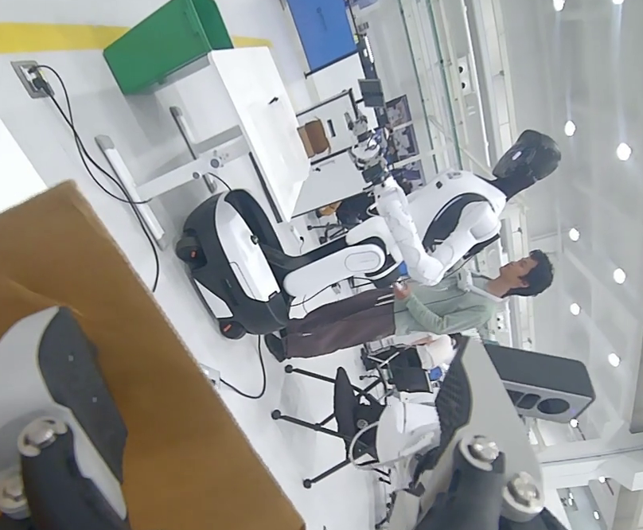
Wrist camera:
In the actual world, pixel (187, 144) is how far from pixel (212, 9), in feet?
Roughly 2.1 feet
From the viewpoint of this shot, is pixel (144, 171) under 13 feet away? (yes/no)
Yes
distance pixel (115, 29) and pixel (487, 517)
(Unit: feet)
Roughly 7.5 feet
Does the gap between the lens and pixel (115, 29) exceed 8 feet? (yes/no)
No
Is pixel (212, 9) nearer than 2 feet to the camera or not? (yes/no)
No
From where the camera is, is pixel (317, 135) the more distant one compared to pixel (487, 517)? (yes/no)
Yes
distance from camera to pixel (438, 275), in feet?
Roughly 5.0 feet
Distance of pixel (187, 144) from the lens, in feet?
Roughly 6.9 feet
